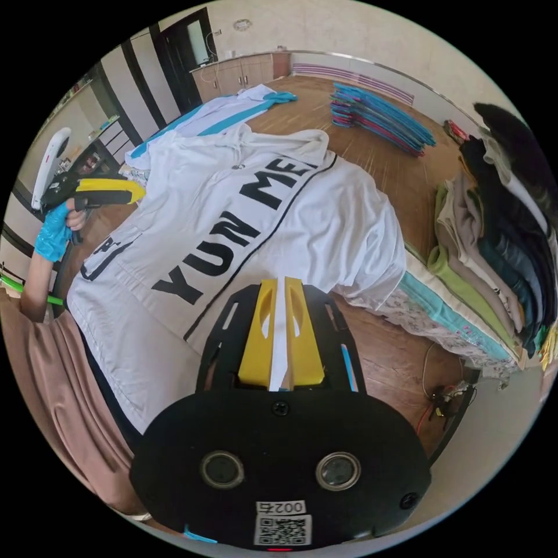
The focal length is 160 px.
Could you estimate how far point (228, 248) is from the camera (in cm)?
28.8

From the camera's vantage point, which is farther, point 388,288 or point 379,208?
point 388,288

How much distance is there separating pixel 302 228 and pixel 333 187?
0.451ft

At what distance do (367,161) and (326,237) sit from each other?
1.221ft

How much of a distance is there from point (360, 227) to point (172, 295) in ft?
1.213

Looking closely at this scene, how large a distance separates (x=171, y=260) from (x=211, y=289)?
12.4cm

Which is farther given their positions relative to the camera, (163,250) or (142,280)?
(163,250)

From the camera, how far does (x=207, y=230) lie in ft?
1.011

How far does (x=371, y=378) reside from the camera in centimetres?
85.5

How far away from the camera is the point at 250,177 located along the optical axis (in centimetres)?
35.6

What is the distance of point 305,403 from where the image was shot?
0.045 meters

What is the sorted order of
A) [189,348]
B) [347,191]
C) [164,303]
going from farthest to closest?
[347,191] > [164,303] > [189,348]

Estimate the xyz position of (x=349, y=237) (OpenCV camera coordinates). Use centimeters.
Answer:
(13.9, -8.9, 30.7)

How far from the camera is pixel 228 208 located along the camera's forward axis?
1.083ft

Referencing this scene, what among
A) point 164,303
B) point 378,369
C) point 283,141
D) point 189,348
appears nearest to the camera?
point 189,348

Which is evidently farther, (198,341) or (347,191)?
(347,191)

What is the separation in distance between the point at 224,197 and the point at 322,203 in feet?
0.754

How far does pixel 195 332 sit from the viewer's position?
0.201 m

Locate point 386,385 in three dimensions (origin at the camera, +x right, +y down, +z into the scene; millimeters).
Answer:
(722, 708, 831)

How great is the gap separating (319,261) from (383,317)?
0.918 m

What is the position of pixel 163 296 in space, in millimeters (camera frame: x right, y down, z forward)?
(-199, 26, 232)

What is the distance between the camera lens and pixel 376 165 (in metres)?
0.401

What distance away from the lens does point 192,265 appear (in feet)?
0.884
